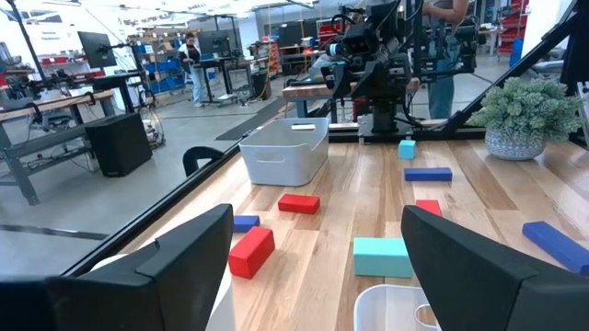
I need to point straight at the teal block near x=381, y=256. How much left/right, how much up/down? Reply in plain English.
Pointing the fingers straight at the teal block near x=381, y=256 calls for a shift of 8.0 centimeters right and 14.1 centimeters down.
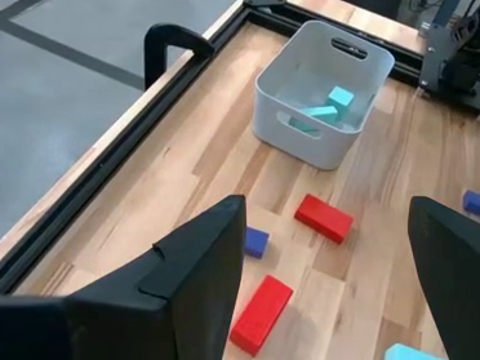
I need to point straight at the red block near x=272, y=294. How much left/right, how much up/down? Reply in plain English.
Pointing the fingers straight at the red block near x=272, y=294 calls for a shift of 3.3 centimeters left and 20.4 centimeters down.
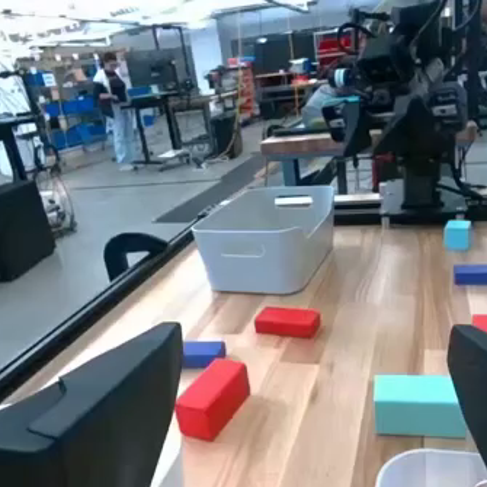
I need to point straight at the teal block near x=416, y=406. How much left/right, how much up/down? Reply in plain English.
Pointing the fingers straight at the teal block near x=416, y=406 calls for a shift of 8.0 centimeters right and 14.2 centimeters down.
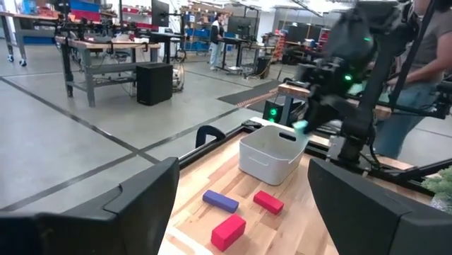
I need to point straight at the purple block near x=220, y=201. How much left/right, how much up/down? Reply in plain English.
Pointing the fingers straight at the purple block near x=220, y=201 calls for a shift of 2.6 centimeters left and 24.9 centimeters down.
